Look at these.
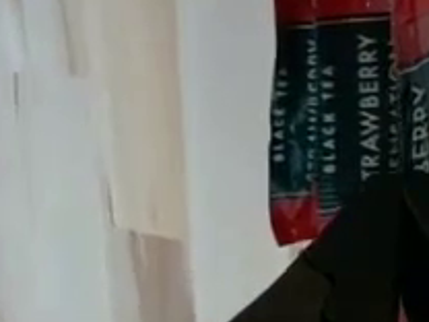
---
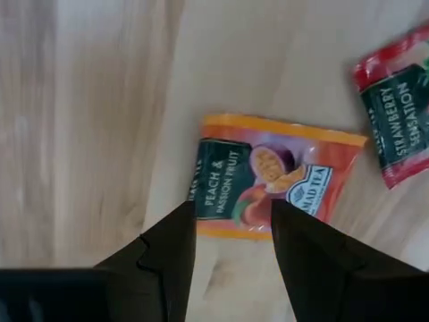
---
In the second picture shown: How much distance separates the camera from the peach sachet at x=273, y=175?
The peach sachet at x=273, y=175 has a depth from the camera of 144 mm.

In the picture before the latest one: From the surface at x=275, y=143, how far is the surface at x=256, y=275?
The real-world distance between the surface at x=275, y=143 and the surface at x=256, y=275 is approximately 111 mm.

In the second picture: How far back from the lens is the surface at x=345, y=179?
The surface at x=345, y=179 has a depth from the camera of 149 mm.

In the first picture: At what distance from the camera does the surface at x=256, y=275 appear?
The range from the camera to the surface at x=256, y=275 is 257 mm.

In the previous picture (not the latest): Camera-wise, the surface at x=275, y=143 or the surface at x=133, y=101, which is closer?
Of the surface at x=275, y=143 and the surface at x=133, y=101, the lower depth value goes to the surface at x=275, y=143.

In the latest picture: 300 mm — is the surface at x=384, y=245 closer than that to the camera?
Yes

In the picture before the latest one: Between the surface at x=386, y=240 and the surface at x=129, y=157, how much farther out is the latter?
The depth gap between the surface at x=386, y=240 and the farther surface at x=129, y=157 is 197 mm.

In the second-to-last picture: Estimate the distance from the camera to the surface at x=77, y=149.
The surface at x=77, y=149 appears at a camera distance of 290 mm.

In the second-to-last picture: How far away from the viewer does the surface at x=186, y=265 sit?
As far as I can tell, the surface at x=186, y=265 is 275 mm from the camera.

